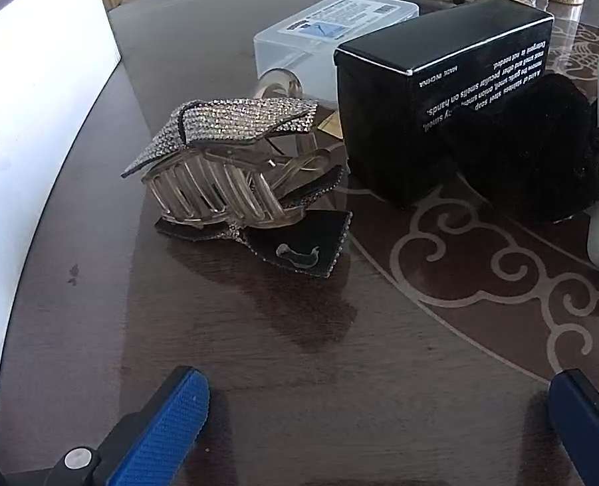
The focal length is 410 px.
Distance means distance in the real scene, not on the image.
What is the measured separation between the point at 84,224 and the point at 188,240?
0.064 metres

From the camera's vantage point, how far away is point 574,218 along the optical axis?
0.139 m

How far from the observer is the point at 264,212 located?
4.64 inches

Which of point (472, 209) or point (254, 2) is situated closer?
point (472, 209)

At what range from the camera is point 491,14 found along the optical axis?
0.448 feet

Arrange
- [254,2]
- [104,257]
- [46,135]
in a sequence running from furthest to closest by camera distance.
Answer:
[254,2], [46,135], [104,257]

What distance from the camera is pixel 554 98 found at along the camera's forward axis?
101 millimetres

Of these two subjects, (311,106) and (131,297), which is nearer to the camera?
(311,106)

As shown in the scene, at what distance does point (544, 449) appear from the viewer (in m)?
0.091

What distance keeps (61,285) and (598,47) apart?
38.8 cm

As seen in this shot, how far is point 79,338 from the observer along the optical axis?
141mm

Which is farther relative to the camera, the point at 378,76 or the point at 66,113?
the point at 66,113

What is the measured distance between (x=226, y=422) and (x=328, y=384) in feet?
0.110

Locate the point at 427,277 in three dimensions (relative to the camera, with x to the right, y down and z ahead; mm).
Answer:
(43, 12, 134)

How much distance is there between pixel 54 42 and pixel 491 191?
10.06 inches

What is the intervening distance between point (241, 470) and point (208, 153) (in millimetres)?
93

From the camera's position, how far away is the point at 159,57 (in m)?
0.286

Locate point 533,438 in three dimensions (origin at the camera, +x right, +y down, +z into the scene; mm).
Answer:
(65, 57, 94)

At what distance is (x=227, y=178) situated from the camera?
4.65 inches

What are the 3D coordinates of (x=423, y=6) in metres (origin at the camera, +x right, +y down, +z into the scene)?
(0.093, -0.198, 0.288)

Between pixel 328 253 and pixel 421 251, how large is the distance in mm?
43

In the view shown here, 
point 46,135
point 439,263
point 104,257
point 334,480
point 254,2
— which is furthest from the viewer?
point 254,2

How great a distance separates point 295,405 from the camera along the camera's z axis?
0.115 m
